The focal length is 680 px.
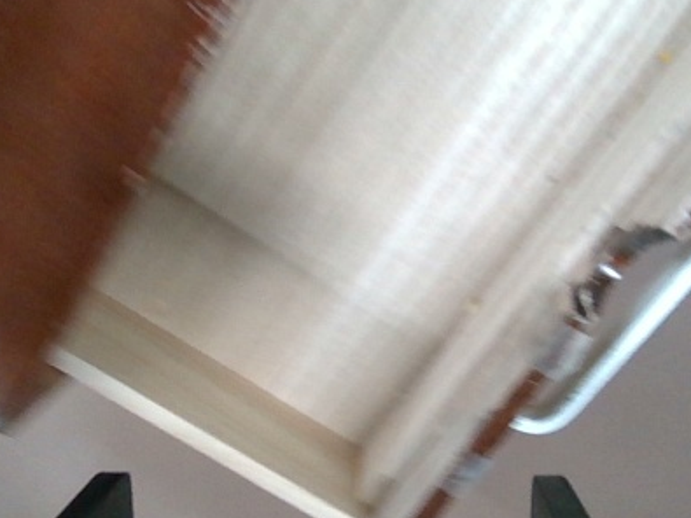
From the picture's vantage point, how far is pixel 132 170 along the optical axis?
0.687 ft

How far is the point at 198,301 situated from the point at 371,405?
0.096m

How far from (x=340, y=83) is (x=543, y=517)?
0.198m

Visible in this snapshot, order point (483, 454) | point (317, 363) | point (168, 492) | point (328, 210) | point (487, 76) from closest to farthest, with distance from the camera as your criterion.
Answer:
point (483, 454) < point (487, 76) < point (328, 210) < point (317, 363) < point (168, 492)

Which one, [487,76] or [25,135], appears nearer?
[25,135]

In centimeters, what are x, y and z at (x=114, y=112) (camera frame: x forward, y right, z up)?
(20.5, -6.9, 4.4)

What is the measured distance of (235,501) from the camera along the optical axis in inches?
19.68

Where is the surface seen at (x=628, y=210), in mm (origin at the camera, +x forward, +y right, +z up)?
(247, 106, 18)

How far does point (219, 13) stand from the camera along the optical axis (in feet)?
0.633

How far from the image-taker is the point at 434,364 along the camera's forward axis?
31.1cm

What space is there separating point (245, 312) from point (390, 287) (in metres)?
0.069

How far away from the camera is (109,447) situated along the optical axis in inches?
19.73

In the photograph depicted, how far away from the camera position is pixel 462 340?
0.298 metres

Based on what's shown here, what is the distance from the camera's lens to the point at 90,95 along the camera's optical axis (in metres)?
0.204

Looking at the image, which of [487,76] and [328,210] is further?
[328,210]

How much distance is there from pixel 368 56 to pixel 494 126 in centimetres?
6.0

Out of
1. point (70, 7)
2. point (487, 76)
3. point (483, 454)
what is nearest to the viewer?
point (70, 7)

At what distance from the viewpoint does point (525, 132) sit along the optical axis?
281mm

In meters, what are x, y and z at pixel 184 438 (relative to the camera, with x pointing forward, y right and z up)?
(0.274, -0.064, -0.072)

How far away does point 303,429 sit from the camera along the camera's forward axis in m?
0.321

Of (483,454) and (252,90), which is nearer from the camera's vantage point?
(483,454)

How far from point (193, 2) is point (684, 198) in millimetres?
166

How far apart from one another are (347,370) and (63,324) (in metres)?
0.135
